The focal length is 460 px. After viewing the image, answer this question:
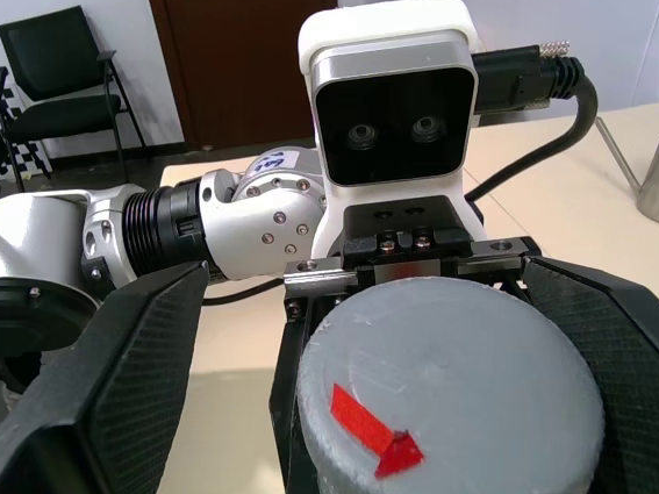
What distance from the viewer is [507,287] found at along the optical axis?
127mm

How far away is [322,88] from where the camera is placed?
0.377 ft

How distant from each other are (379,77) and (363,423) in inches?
3.28

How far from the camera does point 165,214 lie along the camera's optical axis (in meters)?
0.222

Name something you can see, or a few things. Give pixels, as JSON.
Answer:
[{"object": "black chair", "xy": [66, 83]}, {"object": "dark wooden door", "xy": [238, 36]}]

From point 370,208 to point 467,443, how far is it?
9.3 cm

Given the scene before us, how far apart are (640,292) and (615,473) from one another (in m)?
0.028

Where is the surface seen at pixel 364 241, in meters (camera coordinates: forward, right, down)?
(0.132, 0.010, -0.002)

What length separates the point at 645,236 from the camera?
1.555 ft

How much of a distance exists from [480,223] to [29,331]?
0.205 meters

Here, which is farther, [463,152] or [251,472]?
[251,472]

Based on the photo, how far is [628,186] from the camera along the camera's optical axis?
55.8cm

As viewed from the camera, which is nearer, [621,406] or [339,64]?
[621,406]

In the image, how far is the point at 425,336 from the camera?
80 millimetres

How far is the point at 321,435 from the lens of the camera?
6.7 centimetres

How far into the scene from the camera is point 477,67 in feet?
0.422

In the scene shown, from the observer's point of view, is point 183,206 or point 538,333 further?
point 183,206

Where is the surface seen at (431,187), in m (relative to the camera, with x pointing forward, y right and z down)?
(0.149, 0.033, -0.019)
